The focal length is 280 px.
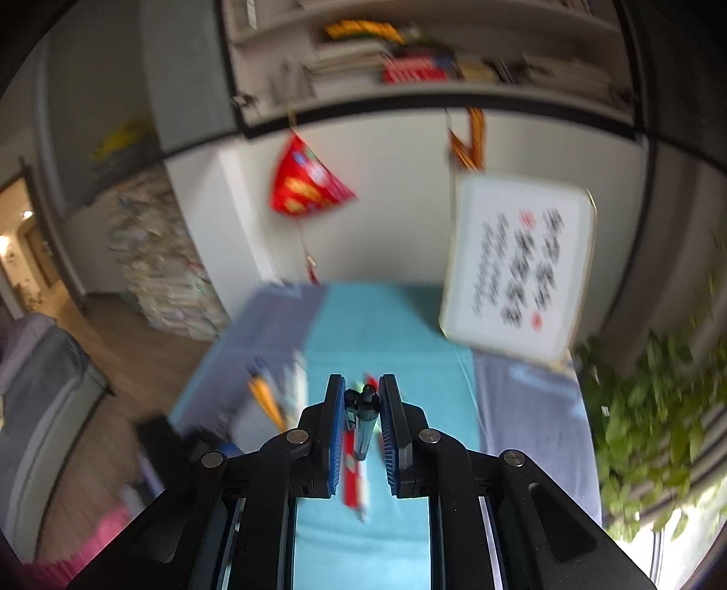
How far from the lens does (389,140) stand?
52.3cm

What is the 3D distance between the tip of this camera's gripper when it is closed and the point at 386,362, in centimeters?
25.8

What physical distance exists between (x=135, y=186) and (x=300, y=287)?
3.104ft

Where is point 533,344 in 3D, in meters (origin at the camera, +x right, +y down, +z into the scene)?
(0.233, 0.047, 0.327)

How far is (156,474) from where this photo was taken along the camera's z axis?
11.2 cm

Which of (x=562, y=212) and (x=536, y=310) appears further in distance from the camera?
(x=536, y=310)

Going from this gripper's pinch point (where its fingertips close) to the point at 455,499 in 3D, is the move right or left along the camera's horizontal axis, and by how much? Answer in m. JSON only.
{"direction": "right", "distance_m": 0.021}

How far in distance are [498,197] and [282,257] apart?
637 mm

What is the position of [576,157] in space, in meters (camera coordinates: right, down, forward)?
(0.479, -0.340, 0.415)

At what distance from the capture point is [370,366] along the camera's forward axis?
0.381 m

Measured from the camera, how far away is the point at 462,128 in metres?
0.469

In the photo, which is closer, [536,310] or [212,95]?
[536,310]

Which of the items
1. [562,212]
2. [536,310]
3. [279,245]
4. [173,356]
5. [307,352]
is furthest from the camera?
[173,356]

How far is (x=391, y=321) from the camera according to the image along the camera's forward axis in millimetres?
446

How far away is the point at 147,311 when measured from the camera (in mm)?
1335

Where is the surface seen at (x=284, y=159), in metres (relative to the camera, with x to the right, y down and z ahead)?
(-0.166, -0.327, 0.529)

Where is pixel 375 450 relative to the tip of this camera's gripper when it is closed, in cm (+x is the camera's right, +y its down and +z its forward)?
(1.4, 12.0, 15.6)

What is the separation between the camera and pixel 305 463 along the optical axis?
0.073 metres

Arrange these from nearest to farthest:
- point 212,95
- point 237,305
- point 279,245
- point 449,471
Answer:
1. point 449,471
2. point 212,95
3. point 279,245
4. point 237,305

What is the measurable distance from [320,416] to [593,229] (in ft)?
1.217

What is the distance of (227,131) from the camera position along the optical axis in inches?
20.67

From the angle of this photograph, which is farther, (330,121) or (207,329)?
(207,329)

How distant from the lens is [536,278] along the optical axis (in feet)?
1.012

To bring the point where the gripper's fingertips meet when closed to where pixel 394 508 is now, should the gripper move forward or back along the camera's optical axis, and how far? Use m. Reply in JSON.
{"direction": "forward", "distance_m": 0.099}

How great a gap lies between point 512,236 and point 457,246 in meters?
0.078

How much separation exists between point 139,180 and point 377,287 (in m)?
1.044

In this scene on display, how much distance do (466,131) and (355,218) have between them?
341mm
